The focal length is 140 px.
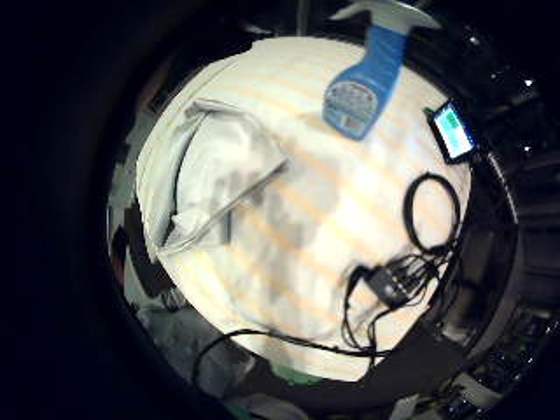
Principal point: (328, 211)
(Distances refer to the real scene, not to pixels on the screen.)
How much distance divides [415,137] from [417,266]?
10.24 inches

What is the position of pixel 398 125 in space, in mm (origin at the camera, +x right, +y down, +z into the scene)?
(146, -180, 239)

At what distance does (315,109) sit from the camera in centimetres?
23.1

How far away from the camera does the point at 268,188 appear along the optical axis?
21.2 cm

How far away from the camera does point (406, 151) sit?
0.771 feet

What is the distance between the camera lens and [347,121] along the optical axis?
19.0cm

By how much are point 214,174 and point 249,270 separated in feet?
0.562

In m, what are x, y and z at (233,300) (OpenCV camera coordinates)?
(-0.169, 0.158, 0.187)

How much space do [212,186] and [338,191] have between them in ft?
0.687

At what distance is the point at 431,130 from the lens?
249mm

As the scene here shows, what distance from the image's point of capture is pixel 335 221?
0.701 feet

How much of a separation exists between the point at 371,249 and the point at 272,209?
0.546 feet

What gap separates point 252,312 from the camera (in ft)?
0.608

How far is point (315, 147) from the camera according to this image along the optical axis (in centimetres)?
22.3

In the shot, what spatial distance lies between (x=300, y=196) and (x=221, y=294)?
238 millimetres

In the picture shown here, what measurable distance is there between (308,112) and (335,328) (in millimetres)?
392

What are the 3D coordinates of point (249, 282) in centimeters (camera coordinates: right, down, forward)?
(-13.0, 11.7, 19.5)

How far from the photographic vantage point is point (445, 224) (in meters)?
0.227
